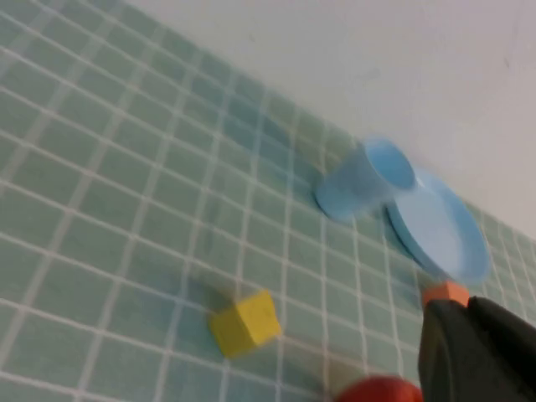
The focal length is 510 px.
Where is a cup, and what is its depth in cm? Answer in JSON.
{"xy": [377, 172], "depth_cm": 49.9}
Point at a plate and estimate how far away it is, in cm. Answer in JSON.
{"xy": [434, 225], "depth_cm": 67.8}
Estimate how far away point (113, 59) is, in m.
0.495
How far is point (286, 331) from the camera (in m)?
0.432
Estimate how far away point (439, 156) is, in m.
0.692
